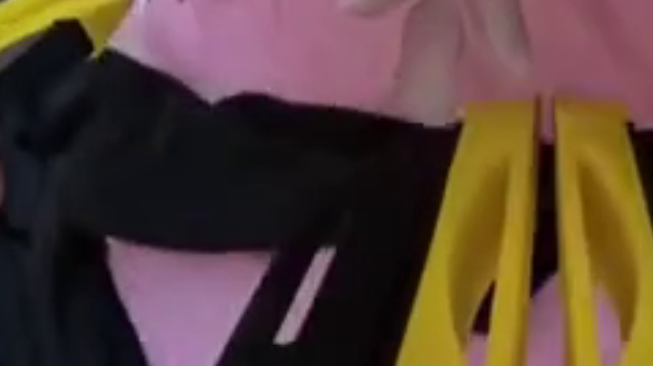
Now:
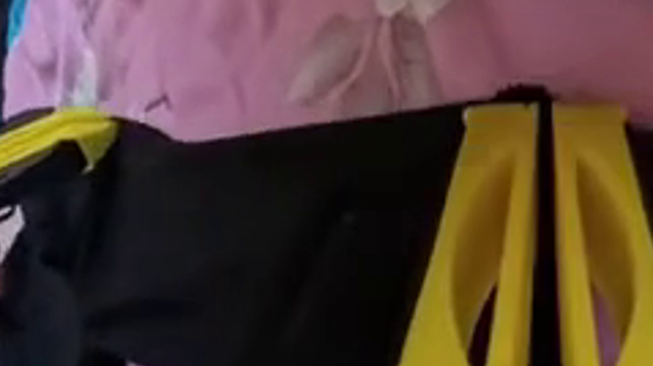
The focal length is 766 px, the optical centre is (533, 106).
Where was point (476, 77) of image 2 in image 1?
[563, 27]
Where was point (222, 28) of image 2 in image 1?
out of view
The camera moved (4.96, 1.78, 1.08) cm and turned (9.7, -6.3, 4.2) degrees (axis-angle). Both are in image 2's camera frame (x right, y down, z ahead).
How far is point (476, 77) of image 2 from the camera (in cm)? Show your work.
In image 1: (563, 27)
Lens distortion: small
Corrected for the turn = (563, 27) rotated by (-9.7, 6.3, -4.2) degrees = (647, 152)
Shift in x = 647 - 476 = 171 px
Pixels from centre = 647 - 533 = 114 px
Depth = (focal length × move right - pixels from centre × move ahead) / shift = (766 × 4.96 - 114 × 1.08) / 171 = (3799.36 - 123.12) / 171 = 3676.24 / 171 = 21.5 cm
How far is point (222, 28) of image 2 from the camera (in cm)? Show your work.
In image 1: out of view, so can't triangulate
Estimated depth ≈ 32.6 cm
